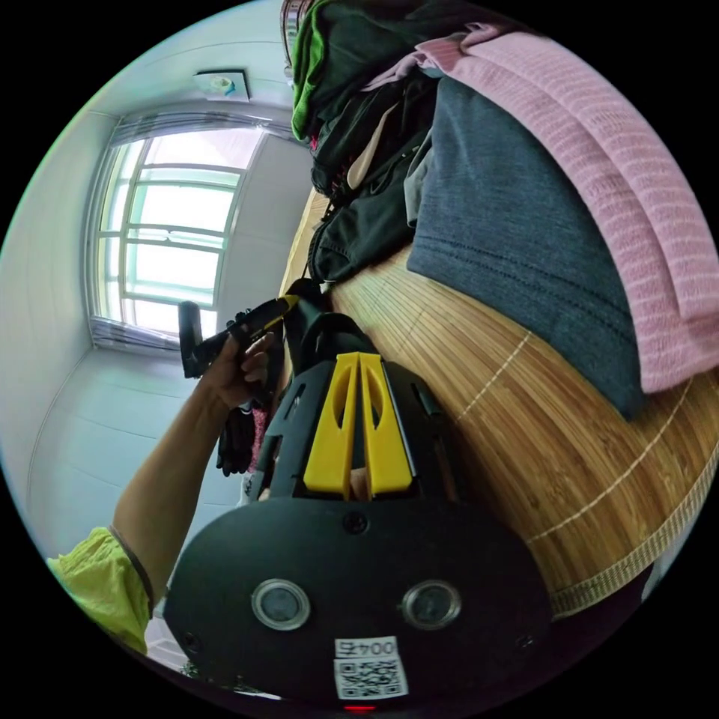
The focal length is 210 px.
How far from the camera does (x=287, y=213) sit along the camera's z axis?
1749 mm

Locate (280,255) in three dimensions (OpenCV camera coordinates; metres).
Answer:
(-0.882, -1.213, 1.990)

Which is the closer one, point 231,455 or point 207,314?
point 231,455

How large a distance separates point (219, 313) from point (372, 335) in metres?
2.682

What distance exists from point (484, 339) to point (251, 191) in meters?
2.544

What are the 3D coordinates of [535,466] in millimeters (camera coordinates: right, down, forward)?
(74, 42, 66)

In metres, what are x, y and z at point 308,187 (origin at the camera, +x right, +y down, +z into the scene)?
(-0.539, -1.815, 1.633)

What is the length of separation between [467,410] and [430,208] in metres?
0.129

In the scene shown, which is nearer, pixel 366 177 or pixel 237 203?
pixel 366 177

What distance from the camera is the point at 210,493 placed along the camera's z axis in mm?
1374

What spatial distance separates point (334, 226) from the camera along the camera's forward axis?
0.297 meters

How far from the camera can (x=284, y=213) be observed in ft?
5.717

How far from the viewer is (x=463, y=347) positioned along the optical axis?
114mm

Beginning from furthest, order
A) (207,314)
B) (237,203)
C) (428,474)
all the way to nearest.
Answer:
(207,314) → (237,203) → (428,474)

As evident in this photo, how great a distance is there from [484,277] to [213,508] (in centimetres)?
219.1

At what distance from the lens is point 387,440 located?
0.239 feet

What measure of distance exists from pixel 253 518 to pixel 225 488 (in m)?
2.148

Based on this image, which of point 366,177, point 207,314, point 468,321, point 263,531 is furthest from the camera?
point 207,314

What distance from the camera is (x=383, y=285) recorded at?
0.672ft

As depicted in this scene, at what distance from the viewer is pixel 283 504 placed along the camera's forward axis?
1.91 inches

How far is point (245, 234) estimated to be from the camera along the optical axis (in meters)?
1.753

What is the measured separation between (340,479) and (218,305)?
2777 millimetres

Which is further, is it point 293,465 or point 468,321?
point 468,321
